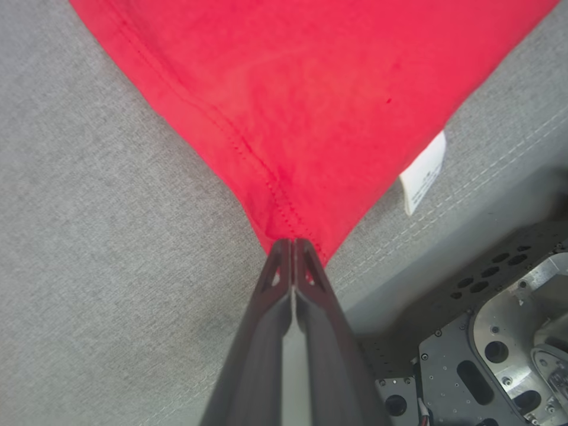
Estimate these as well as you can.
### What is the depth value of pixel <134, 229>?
About 161 mm

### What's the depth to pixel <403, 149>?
About 150 mm

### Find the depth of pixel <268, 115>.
About 150 mm

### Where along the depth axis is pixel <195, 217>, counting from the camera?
About 161 mm

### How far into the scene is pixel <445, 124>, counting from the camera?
About 163 mm

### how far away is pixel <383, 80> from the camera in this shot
About 150 mm

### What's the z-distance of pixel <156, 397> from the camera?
About 165 mm

